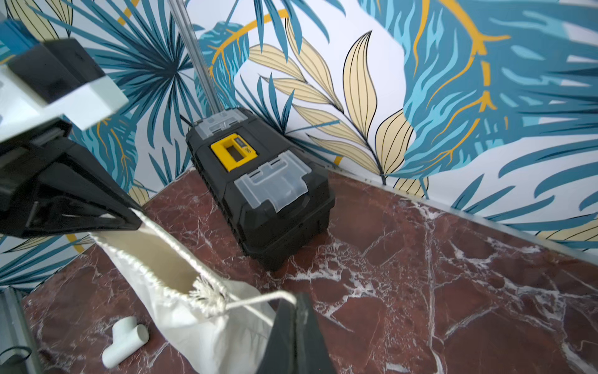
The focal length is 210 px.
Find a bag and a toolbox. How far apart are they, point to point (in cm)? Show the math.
Bag: pixel (219, 333), depth: about 15.7 cm
Toolbox: pixel (266, 184), depth: about 38.5 cm
Offset across the image: about 10.2 cm
Depth offset = 38.5 - 15.7 = 22.8 cm
Straight-line distance = sqrt(offset across the image^2 + depth offset^2) = sqrt(10.2^2 + 22.8^2) = 25.0 cm
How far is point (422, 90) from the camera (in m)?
0.425
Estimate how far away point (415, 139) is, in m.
0.491
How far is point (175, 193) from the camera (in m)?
0.682
